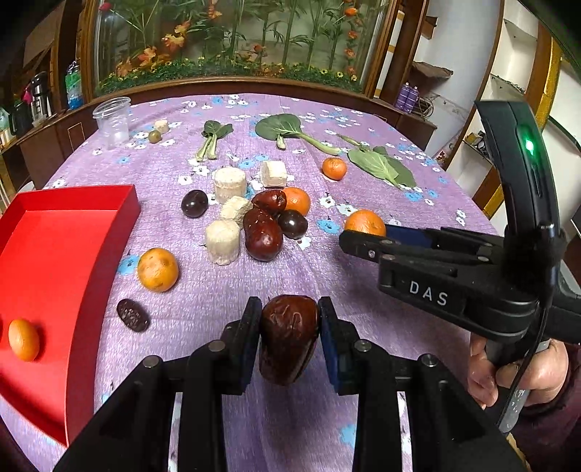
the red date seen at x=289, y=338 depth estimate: 98 mm
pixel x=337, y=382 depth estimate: 68 mm
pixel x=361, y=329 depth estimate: 160 mm
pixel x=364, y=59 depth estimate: 1045 mm
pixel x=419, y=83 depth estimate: 1125 mm
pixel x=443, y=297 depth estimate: 76 mm
